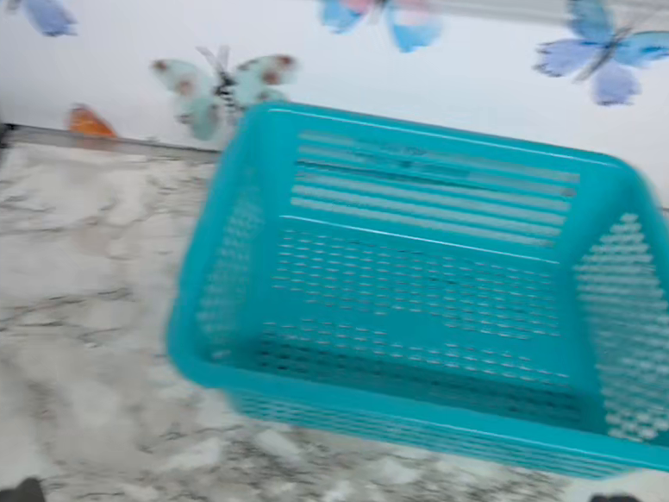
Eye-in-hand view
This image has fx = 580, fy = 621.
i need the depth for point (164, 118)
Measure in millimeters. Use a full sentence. The z-distance from the camera to point (164, 118) is 602 mm.
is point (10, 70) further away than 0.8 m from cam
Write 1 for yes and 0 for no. 0
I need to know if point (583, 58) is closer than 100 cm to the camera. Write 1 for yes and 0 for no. 1
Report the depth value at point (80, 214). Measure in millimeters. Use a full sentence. The camera is separated from point (80, 214) by 533 mm.
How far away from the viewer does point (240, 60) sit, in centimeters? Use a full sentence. From the lens, point (240, 60) is about 55.3 cm away.
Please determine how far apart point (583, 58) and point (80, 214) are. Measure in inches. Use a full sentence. Point (583, 58) and point (80, 214) are 19.4 in apart.
